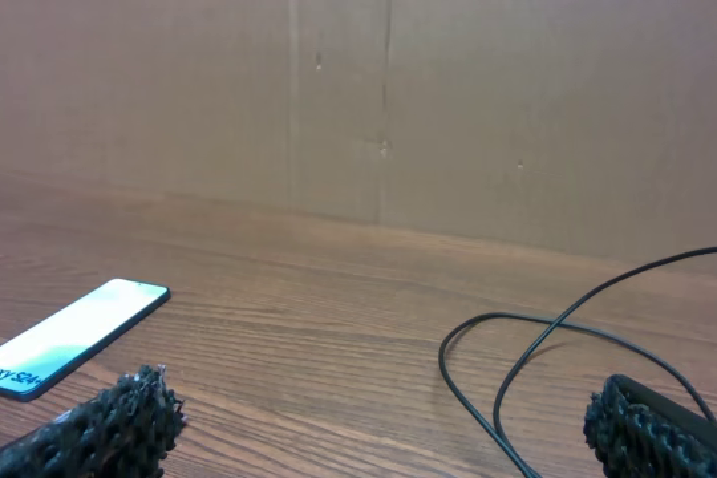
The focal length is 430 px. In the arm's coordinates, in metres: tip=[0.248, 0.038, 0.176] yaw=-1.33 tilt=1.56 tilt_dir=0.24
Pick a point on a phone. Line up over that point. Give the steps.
Phone: pixel (31, 363)
Where the gripper would land: below the picture
Offset right in the picture ≈ -0.287 m
Offset up in the picture ≈ 0.198 m
Picture right, in the arm's axes = (cos(yaw), sin(yaw)) = (cos(-1.33), sin(-1.33)) = (0.238, -0.971)
Picture up, in the arm's axes = (-sin(yaw), cos(yaw)) = (0.971, 0.238)
Move = offset right × picture right + offset up × picture up = -0.287 × (0.238, -0.971) + 0.198 × (0.971, 0.238) = (0.124, 0.326) m
Goal = tip + move = (0.248, 0.038) + (0.124, 0.326) = (0.372, 0.364) m
Distance to move = √(0.124² + 0.326²) = 0.349 m
Lined up already (within 0.02 m)? 0.349 ≥ 0.02, so no
